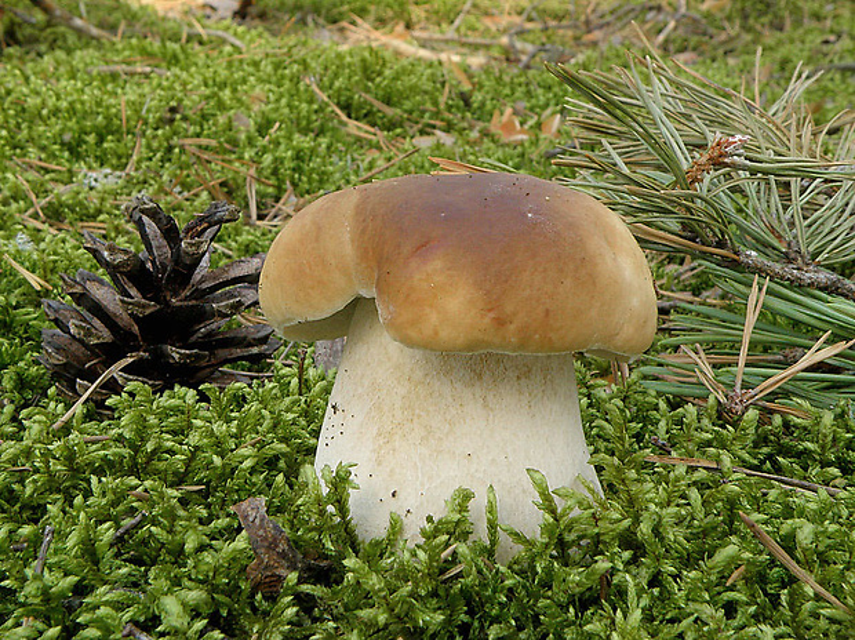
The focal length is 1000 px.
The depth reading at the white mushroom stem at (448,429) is 21.0 cm.
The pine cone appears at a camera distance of 25.6 cm.
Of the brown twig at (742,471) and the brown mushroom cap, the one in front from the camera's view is the brown mushroom cap.
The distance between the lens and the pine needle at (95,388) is 25.8 cm.
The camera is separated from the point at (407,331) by 18.9 cm.
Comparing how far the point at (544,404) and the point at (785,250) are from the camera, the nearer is the point at (544,404).
